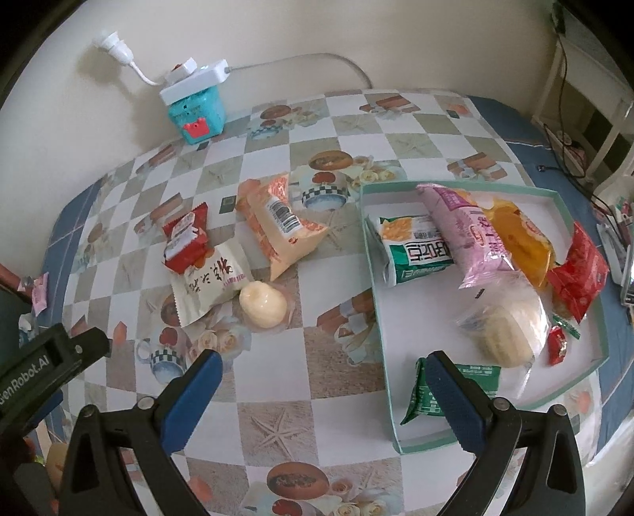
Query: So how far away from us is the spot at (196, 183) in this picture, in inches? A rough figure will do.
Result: 11 in
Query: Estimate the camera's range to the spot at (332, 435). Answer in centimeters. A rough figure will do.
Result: 17 cm
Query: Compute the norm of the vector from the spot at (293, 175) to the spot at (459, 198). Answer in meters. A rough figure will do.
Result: 0.19 m
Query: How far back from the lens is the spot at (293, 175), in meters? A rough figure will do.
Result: 0.27 m
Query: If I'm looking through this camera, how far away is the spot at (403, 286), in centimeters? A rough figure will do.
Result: 20 cm
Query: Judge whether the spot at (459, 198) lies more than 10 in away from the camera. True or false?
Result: false
